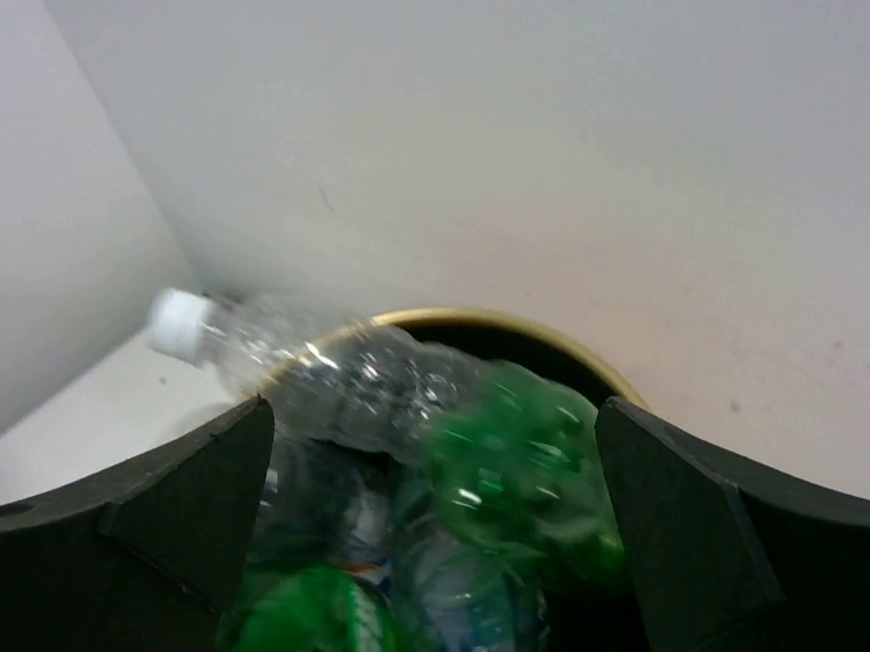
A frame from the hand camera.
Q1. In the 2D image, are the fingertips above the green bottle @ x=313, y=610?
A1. yes

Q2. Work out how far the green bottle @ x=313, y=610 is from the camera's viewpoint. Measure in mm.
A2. 196 mm

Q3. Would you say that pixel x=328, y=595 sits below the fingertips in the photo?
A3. yes

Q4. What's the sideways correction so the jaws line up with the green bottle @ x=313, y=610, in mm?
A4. left by 46 mm

